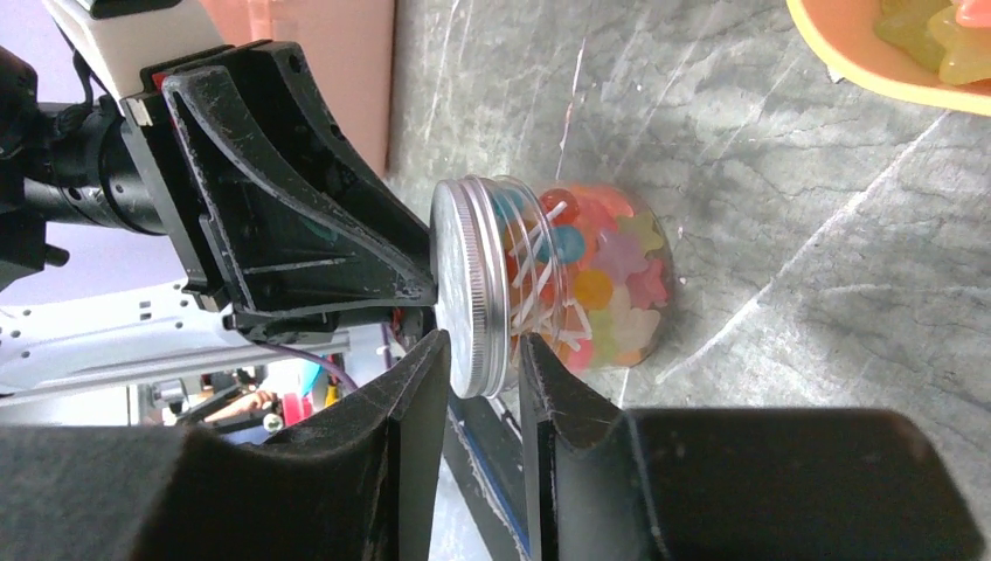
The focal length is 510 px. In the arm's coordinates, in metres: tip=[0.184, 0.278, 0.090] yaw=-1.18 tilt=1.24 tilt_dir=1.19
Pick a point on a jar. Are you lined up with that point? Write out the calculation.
Jar: pixel (552, 256)
Spot straight below the gripper: (687, 316)
Gap right in the picture: about -0.010 m
Gap up in the picture: about 0.023 m
Picture right, in the arm's axes = (cos(yaw), sin(yaw)) = (cos(-1.18), sin(-1.18)) = (0.381, -0.925)
Picture up, in the arm's axes = (-sin(yaw), cos(yaw)) = (0.925, 0.381)
Move = gap right * picture right + gap up * picture up = -0.010 * (0.381, -0.925) + 0.023 * (0.925, 0.381) = (0.017, 0.018) m
New position = tip + move = (0.184, 0.278) + (0.017, 0.018) = (0.201, 0.296) m
Distance to move = sqrt(0.017^2 + 0.018^2) = 0.025 m
Lined up (within 0.02 m)? 0.025 >= 0.02, so no
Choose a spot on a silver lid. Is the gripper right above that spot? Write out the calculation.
Silver lid: pixel (465, 244)
Spot straight below the gripper: (687, 316)
Gap right in the picture: about -0.015 m
Gap up in the picture: about 0.028 m
Picture right, in the arm's axes = (cos(yaw), sin(yaw)) = (cos(-1.18), sin(-1.18)) = (0.381, -0.925)
Picture up, in the arm's axes = (-sin(yaw), cos(yaw)) = (0.925, 0.381)
Move = gap right * picture right + gap up * picture up = -0.015 * (0.381, -0.925) + 0.028 * (0.925, 0.381) = (0.020, 0.025) m
New position = tip + move = (0.184, 0.278) + (0.020, 0.025) = (0.204, 0.303) m
Distance to move = sqrt(0.020^2 + 0.025^2) = 0.032 m
Lined up (within 0.02 m)? 0.032 >= 0.02, so no
